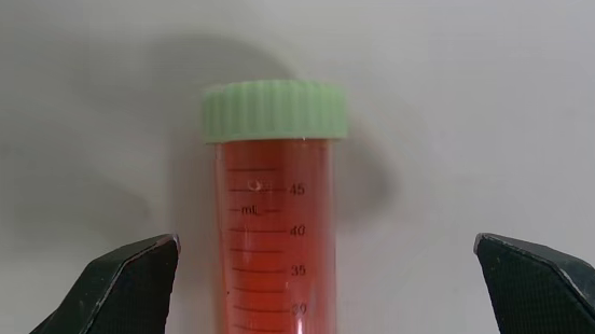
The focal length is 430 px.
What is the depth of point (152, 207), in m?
0.112
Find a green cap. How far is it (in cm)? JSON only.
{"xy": [264, 109], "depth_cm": 9.0}
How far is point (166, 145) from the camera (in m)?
0.110
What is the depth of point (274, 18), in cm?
11.0
